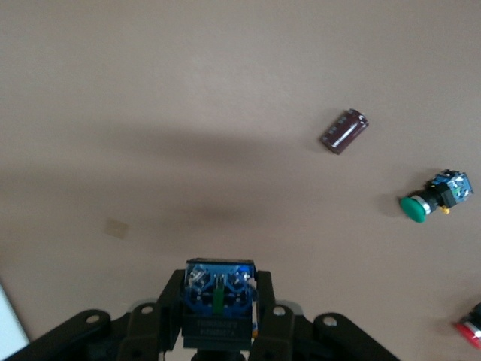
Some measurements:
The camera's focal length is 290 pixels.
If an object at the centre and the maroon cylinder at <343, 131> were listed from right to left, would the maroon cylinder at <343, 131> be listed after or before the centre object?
before
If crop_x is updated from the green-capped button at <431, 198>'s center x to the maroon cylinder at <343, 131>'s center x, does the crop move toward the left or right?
left
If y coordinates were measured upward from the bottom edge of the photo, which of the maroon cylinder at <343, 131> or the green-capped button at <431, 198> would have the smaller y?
the green-capped button
